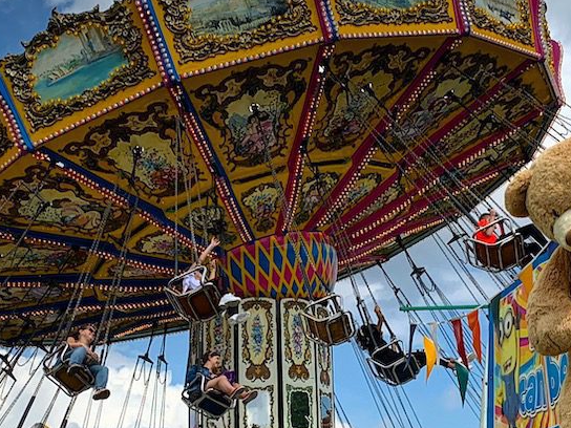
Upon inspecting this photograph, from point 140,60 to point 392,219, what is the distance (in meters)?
6.30

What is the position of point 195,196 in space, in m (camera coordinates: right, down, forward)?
(-1.30, -0.25, 14.97)

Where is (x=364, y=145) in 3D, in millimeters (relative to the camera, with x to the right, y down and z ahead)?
(1148, -995, 14975)

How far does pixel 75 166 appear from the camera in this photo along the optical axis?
13.7 meters

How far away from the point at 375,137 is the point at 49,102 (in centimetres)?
462

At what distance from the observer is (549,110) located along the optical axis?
15434mm

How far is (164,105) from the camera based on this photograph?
42.9 ft

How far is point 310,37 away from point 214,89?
1.40 metres

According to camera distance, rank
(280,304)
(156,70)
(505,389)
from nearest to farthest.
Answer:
(505,389) < (156,70) < (280,304)

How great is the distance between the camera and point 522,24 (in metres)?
14.1

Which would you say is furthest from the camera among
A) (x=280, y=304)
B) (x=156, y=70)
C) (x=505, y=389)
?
(x=280, y=304)

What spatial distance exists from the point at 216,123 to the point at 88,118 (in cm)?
173

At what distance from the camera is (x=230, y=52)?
495 inches

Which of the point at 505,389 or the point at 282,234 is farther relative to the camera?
the point at 282,234

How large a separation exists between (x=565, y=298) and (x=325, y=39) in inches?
313

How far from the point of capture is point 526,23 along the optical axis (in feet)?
46.3

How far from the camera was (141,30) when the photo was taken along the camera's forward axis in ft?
40.8

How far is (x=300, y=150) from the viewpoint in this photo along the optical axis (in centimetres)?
1450

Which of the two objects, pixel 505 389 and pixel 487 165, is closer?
pixel 505 389

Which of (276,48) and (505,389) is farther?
(276,48)

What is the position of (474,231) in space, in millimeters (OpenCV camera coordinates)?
(2314, 211, 12570)

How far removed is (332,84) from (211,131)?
1.71 meters

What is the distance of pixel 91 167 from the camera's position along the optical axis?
1389 cm
